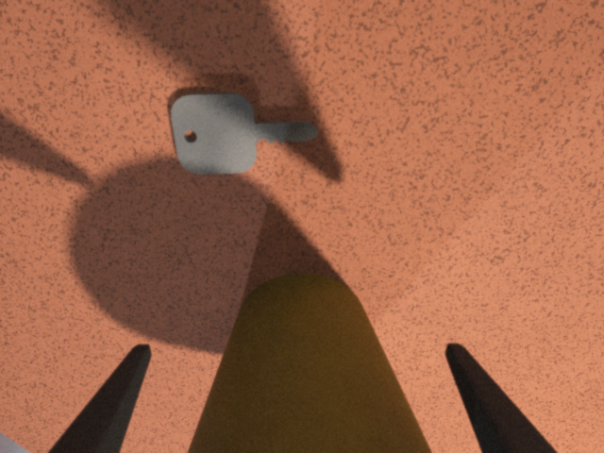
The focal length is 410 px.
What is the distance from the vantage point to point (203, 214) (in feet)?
0.475

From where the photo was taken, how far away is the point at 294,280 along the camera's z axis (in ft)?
0.505

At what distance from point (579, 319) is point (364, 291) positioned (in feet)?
0.304

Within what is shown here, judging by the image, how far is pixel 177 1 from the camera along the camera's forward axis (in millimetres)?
111

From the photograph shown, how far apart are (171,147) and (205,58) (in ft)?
0.100

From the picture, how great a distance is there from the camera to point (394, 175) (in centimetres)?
14.0

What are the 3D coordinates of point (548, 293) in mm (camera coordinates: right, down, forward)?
(99, 27, 168)

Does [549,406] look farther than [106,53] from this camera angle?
Yes

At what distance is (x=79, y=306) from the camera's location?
164 millimetres

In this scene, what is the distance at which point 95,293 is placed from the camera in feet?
0.527

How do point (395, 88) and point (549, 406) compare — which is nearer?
point (395, 88)

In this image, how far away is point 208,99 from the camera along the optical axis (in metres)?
0.122

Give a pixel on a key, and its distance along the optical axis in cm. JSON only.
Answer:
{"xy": [226, 132], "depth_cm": 12.7}

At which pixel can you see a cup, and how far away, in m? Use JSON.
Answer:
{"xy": [306, 378], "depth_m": 0.106}

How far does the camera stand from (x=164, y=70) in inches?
4.73

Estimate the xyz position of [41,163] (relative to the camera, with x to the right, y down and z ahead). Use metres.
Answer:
(-0.087, -0.021, 0.133)

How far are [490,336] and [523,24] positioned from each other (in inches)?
4.82

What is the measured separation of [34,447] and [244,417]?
0.602 feet
